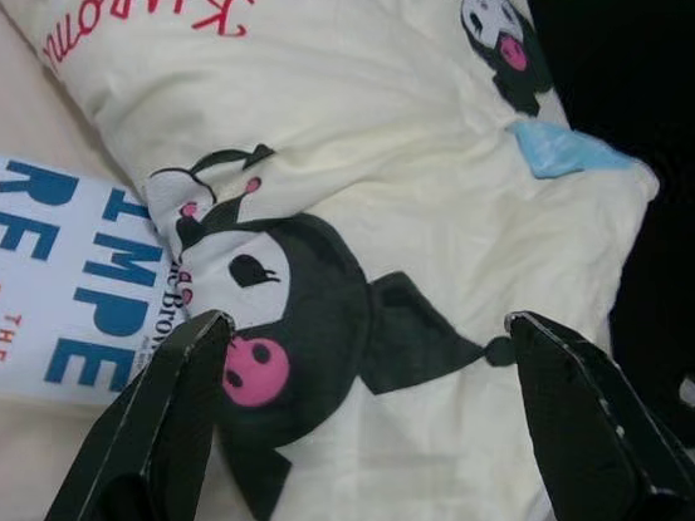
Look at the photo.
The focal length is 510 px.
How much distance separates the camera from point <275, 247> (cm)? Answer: roughly 26.0 cm
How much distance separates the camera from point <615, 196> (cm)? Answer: roughly 33.1 cm
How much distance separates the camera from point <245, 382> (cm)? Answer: roughly 25.0 cm
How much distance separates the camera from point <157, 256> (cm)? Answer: roughly 28.1 cm
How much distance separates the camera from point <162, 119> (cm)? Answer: roughly 27.0 cm
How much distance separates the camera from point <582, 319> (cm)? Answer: roughly 29.0 cm
